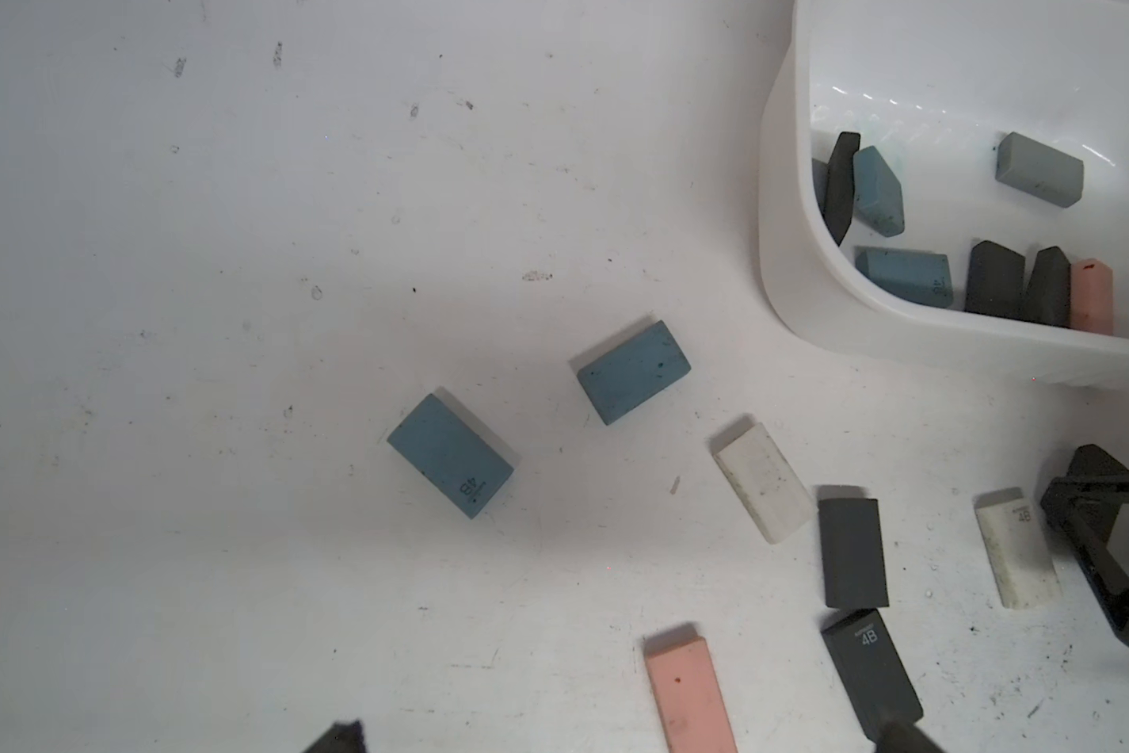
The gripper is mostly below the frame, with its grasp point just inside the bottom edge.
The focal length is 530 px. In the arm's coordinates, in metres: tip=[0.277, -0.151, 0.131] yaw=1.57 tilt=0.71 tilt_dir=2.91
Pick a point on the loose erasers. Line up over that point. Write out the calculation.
Loose erasers: pixel (688, 712)
Going straight down, the gripper lands at: (556, 648)
Gap right in the image ≈ 0.050 m
Gap up in the image ≈ -0.022 m
Image right, in the arm's axes = (cos(yaw), sin(yaw)) = (cos(1.57), sin(1.57)) = (0.001, 1.000)
Image up, in the arm's axes = (-sin(yaw), cos(yaw)) = (-1.000, 0.001)
Move = gap right * image right + gap up * image up = 0.050 * (0.001, 1.000) + (-0.022) * (-1.000, 0.001) = (0.022, 0.050) m
Goal = tip + move = (0.277, -0.151) + (0.022, 0.050) = (0.299, -0.101) m
Length of the move = sqrt(0.022^2 + 0.050^2) = 0.055 m
Lined up before moving (within 0.02 m)? 0.055 >= 0.02, so no
